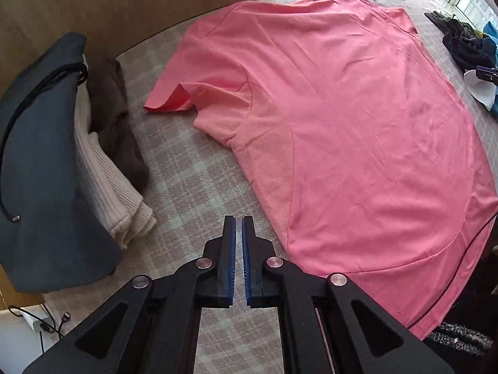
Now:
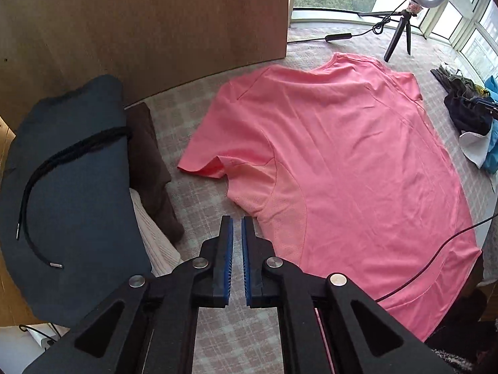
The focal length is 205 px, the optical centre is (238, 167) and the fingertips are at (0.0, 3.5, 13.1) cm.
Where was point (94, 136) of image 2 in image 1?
[44, 79]
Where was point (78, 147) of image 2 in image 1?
[29, 95]
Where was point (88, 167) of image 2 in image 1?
[39, 110]
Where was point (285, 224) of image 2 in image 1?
[266, 151]
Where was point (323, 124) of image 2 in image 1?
[304, 49]
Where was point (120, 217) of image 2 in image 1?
[62, 148]
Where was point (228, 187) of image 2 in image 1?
[196, 117]
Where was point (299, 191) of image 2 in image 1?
[280, 114]
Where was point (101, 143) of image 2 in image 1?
[50, 84]
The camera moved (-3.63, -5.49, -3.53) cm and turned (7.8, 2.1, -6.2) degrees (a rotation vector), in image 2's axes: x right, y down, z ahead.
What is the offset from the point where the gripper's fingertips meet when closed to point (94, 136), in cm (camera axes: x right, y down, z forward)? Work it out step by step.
In image 1: (44, 79)
Lens distortion: too large to triangulate
Depth by eye ≈ 16.5 cm
Right of the camera ≈ -14.3 cm
Down from the camera ≈ -3.1 cm
From the fingertips = (right, down, depth) − fingertips = (-14.3, -3.1, 16.5) − (0.0, 3.5, 13.1) = (-14.3, -6.6, 3.4) cm
If I closed now, would that point be between the fingertips? no
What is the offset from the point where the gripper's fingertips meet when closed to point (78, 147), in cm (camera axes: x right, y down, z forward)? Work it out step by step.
In image 1: (29, 95)
Lens distortion: too large to triangulate
Depth by eye ≈ 15.9 cm
Right of the camera ≈ -16.1 cm
Down from the camera ≈ -2.0 cm
From the fingertips = (right, down, depth) − fingertips = (-16.1, -2.0, 15.9) − (0.0, 3.5, 13.1) = (-16.1, -5.5, 2.8) cm
If I closed now, would that point be between the fingertips? no
